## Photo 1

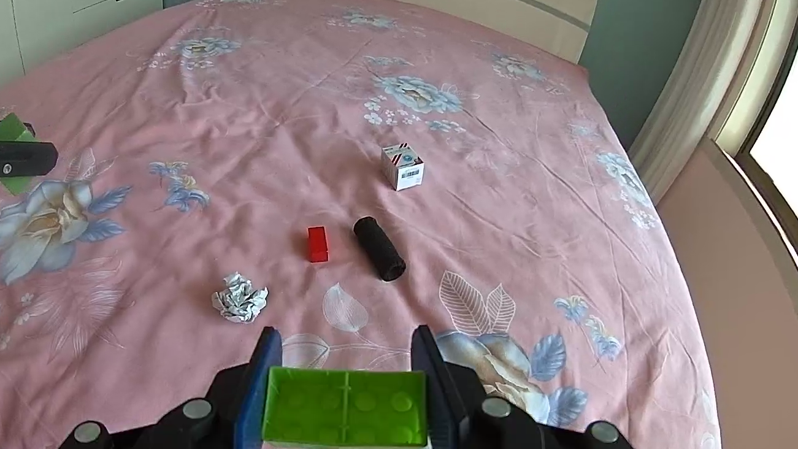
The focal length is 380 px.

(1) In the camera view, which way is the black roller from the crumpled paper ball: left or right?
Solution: Right.
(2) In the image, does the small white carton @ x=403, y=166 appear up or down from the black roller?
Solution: Up.
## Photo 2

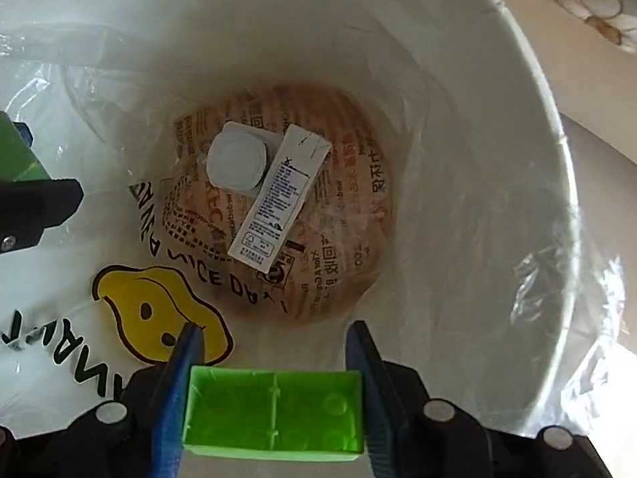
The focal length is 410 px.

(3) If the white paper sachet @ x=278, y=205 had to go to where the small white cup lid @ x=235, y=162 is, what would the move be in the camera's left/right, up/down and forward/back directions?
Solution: Left: 35 millimeters, up: 35 millimeters, back: 3 millimeters.
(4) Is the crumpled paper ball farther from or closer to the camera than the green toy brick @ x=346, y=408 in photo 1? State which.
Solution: Farther.
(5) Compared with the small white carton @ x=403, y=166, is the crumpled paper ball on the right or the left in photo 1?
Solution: Left.
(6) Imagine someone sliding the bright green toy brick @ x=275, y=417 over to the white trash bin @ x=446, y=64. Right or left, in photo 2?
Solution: Right.
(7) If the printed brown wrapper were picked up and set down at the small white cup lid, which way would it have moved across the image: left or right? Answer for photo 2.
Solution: Left.
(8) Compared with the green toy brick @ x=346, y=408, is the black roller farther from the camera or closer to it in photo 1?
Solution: Farther.
